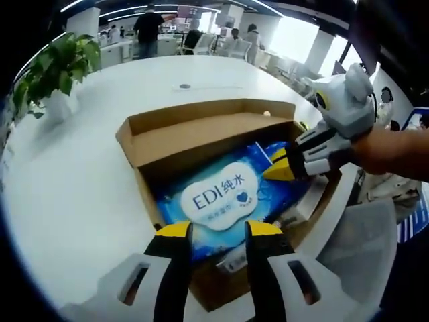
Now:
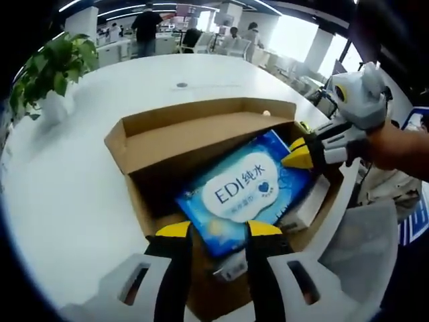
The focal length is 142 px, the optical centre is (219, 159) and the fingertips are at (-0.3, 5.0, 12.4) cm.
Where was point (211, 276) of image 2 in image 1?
[214, 268]
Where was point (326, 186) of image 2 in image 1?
[324, 183]
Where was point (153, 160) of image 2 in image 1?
[161, 155]
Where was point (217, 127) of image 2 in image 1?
[220, 126]
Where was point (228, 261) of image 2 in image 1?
[230, 254]
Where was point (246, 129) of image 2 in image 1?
[247, 128]
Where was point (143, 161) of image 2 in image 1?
[150, 156]
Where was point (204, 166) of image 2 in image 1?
[203, 163]
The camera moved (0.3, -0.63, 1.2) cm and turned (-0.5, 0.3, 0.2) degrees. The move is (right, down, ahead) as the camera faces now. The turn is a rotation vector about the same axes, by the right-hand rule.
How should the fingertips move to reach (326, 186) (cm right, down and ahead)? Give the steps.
Same point in image 1: (324, 183)
Lens distortion: too large to triangulate
Depth ≈ 19.3 cm
Right of the camera ≈ 18.7 cm
Down from the camera ≈ 4.6 cm
From the fingertips = (right, down, depth) − fingertips = (18.7, 4.6, 19.3) − (-0.3, 5.0, 12.4) = (19.0, -0.4, 6.9) cm
Is that point where the fingertips would close? no
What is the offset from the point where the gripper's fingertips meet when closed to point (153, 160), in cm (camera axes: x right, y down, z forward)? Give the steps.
Same point in image 1: (161, 155)
Lens distortion: small
Corrected for the turn = (161, 155) rotated by (0.5, -0.3, -0.2) degrees = (160, 154)
Parallax in x = 160 − 153 = 7 px, too small to triangulate
Depth ≈ 13.3 cm
Right of the camera ≈ -6.8 cm
Down from the camera ≈ 0.1 cm
From the fingertips = (right, down, depth) − fingertips = (-6.8, 0.1, 13.3) − (-0.3, 5.0, 12.4) = (-6.5, -4.9, 0.9) cm
Is that point where the fingertips would close? no
